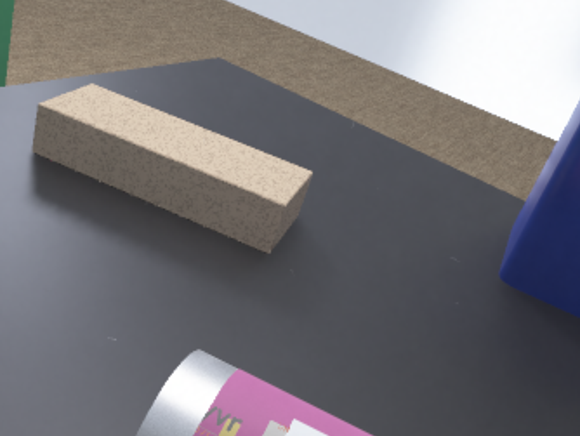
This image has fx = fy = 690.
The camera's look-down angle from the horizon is 26°.
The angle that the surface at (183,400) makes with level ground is 21°.
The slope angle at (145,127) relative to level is 0°.
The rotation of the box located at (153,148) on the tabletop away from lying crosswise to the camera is 17°.
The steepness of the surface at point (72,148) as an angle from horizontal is 90°.
